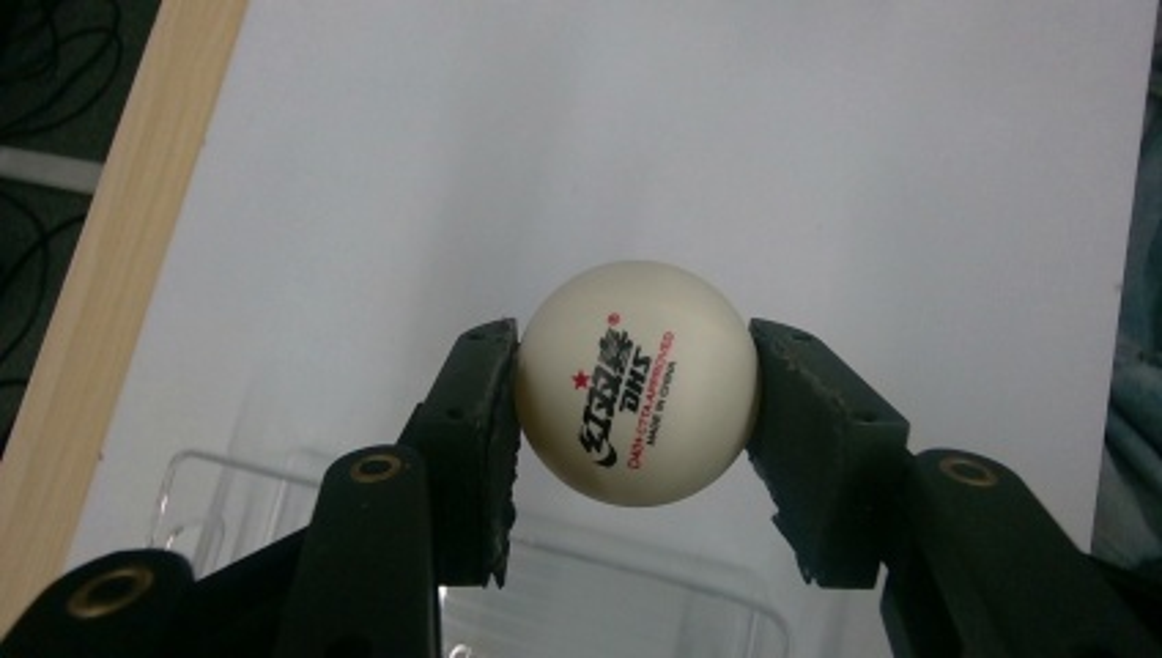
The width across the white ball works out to 3.3 centimetres.
